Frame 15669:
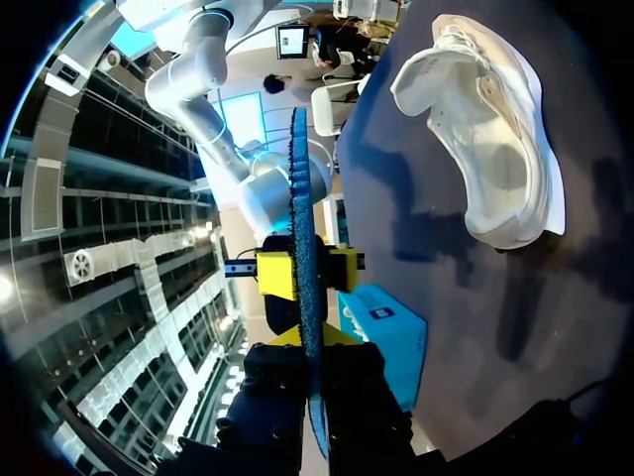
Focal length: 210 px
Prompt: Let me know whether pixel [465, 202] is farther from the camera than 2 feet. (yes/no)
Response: no

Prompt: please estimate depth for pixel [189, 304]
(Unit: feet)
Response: 15.5

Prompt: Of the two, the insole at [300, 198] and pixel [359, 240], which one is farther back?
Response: pixel [359, 240]

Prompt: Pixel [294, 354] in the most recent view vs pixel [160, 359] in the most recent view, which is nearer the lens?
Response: pixel [294, 354] in the most recent view

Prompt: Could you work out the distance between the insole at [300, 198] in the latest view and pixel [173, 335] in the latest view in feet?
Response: 18.3

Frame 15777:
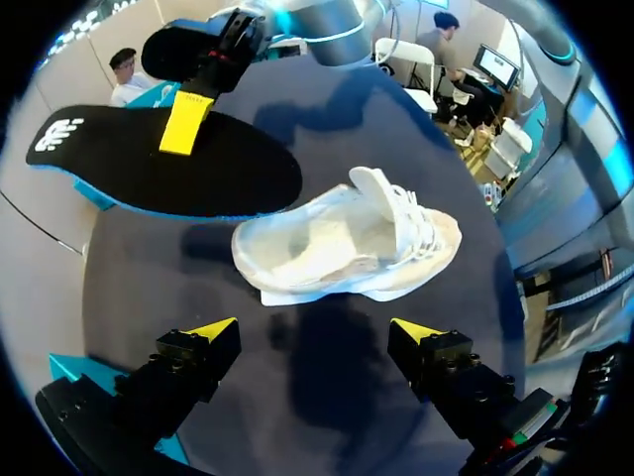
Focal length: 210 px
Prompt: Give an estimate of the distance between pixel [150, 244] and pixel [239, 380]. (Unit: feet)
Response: 0.9

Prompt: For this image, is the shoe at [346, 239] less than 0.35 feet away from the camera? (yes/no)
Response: no

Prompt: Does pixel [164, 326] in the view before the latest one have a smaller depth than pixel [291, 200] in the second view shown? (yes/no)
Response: no

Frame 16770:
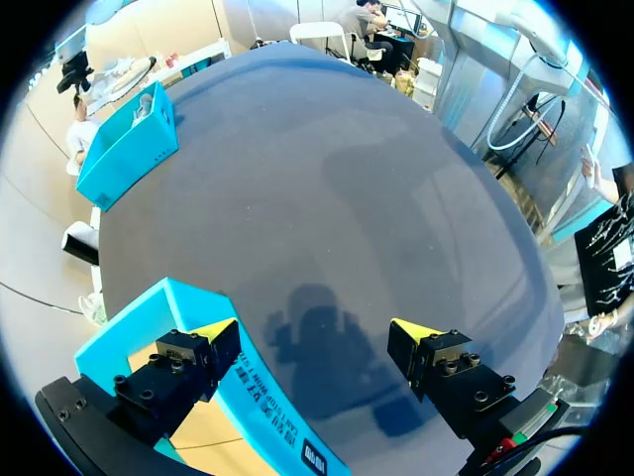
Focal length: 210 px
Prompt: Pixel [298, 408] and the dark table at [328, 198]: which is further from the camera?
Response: dark table at [328, 198]

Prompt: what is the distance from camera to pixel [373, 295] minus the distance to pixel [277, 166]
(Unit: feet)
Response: -0.3

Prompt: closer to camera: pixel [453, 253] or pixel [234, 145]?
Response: pixel [453, 253]

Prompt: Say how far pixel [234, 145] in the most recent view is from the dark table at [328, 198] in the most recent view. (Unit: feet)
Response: 0.8

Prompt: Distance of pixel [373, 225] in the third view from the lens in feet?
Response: 1.1

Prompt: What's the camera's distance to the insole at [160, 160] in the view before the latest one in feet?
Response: 0.3

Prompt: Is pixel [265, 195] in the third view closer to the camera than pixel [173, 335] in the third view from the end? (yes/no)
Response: yes

